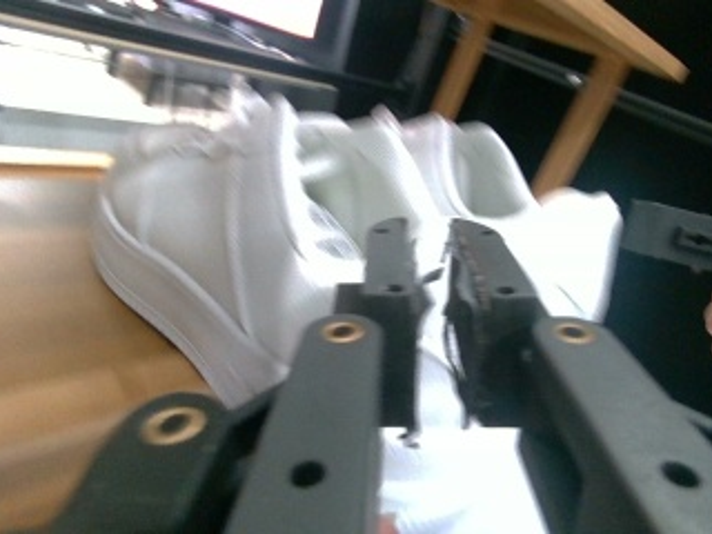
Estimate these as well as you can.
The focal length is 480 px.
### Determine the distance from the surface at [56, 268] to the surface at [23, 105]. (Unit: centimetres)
169.9

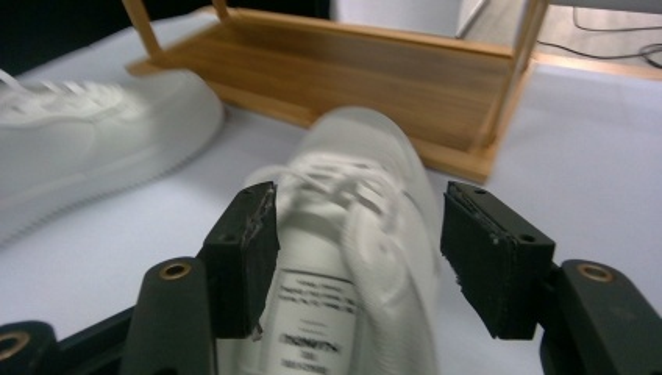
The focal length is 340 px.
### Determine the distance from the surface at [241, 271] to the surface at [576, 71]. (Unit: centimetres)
43.1

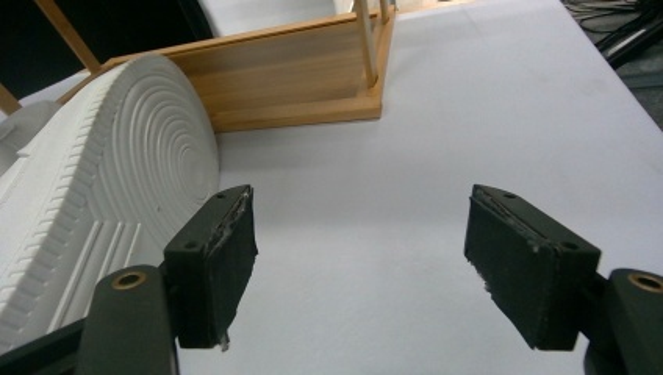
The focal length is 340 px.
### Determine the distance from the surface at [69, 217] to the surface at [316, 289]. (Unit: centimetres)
11.6

